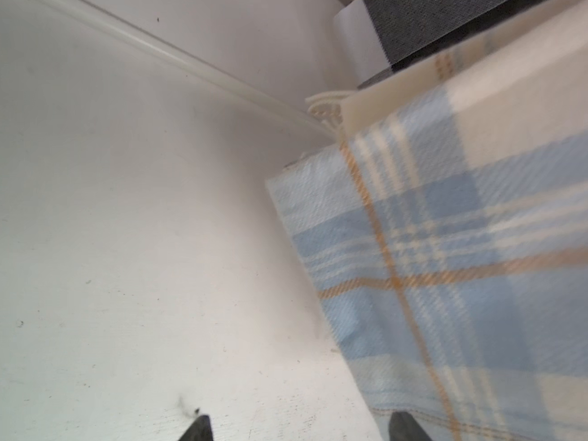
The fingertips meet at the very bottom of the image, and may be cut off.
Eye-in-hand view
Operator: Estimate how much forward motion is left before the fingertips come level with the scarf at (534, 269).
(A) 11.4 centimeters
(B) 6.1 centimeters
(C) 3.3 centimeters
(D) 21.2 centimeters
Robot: C
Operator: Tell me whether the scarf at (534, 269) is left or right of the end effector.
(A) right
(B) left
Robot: A
